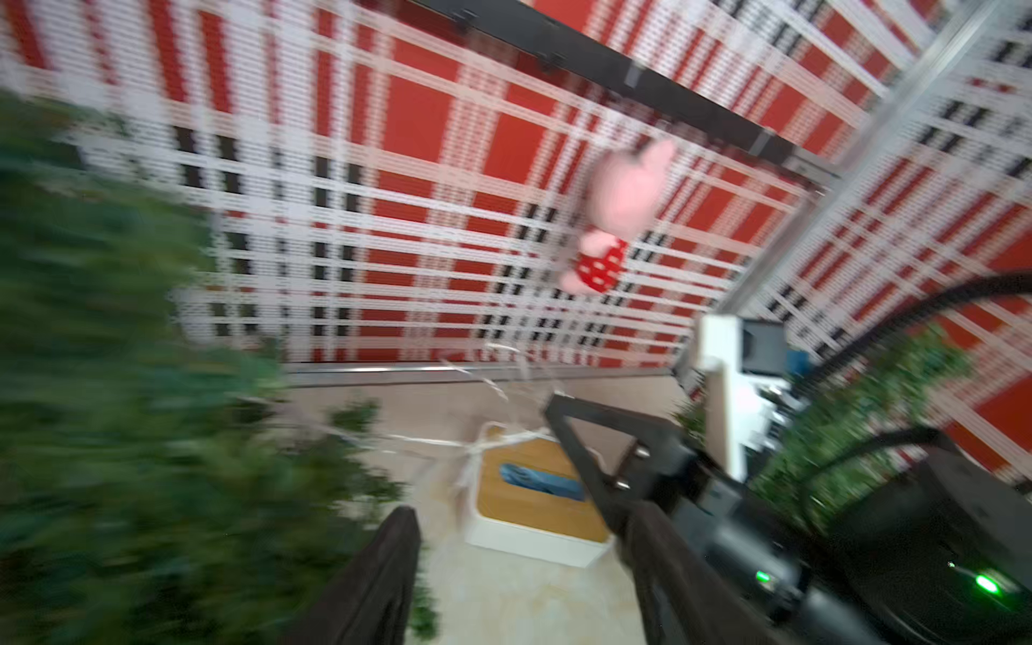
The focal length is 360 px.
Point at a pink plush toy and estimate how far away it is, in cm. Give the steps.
Position in the image: (629, 180)
Edges: (585, 205), (650, 226)
Size in pixels = √((650 - 585)² + (226 - 205)²) = 68 px
True size ≈ 8.2 cm
Distance from the camera = focal length × true size / size in pixels = 360 × 8.2 / 68 = 43.4 cm
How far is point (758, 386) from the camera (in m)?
0.20
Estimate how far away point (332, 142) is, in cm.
37.2
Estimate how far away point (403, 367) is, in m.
0.59
